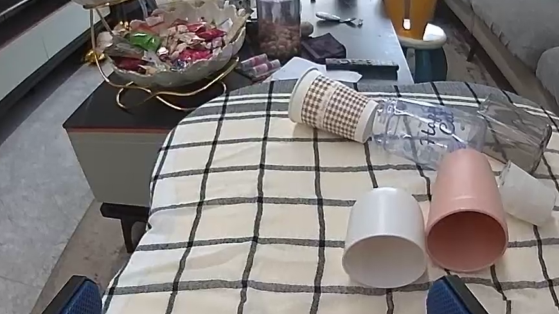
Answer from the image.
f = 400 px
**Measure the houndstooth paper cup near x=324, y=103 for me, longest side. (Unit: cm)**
9.8cm

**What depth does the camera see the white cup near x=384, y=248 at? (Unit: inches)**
11.1in

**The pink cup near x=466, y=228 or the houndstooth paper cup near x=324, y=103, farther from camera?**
the houndstooth paper cup

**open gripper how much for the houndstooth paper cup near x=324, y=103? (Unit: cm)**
5.7cm

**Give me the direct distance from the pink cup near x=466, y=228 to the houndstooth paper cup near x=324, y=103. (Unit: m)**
0.211m

